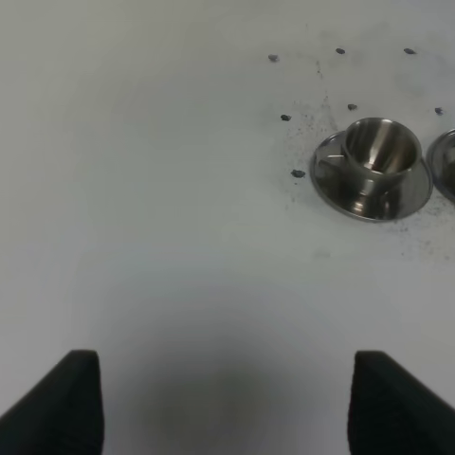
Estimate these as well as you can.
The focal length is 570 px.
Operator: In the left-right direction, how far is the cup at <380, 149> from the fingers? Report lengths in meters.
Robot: right by 0.129 m
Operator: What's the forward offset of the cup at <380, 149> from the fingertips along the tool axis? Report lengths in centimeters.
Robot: 33.6 cm
